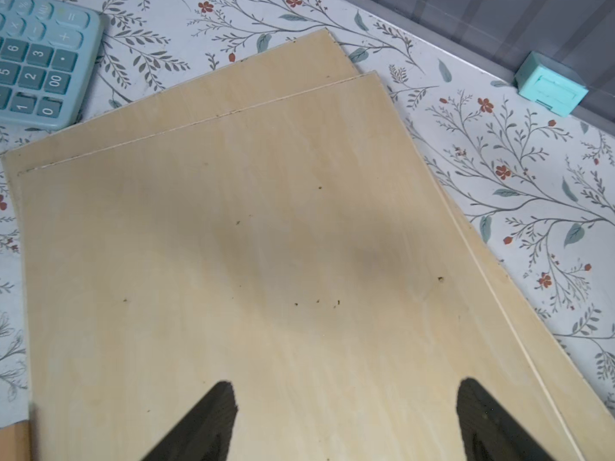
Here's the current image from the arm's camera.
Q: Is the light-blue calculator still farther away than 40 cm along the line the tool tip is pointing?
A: nope
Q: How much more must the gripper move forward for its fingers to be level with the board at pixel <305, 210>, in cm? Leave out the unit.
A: 13.7
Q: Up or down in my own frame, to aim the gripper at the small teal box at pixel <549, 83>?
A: up
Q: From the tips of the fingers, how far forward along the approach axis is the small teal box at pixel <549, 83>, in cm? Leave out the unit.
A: 27.5
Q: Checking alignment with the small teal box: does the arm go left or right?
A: right
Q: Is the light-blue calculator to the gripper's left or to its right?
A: left
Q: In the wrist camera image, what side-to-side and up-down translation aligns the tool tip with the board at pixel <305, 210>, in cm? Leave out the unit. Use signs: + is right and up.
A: [-2.8, 0.3]
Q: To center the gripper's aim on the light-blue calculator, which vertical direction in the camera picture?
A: up
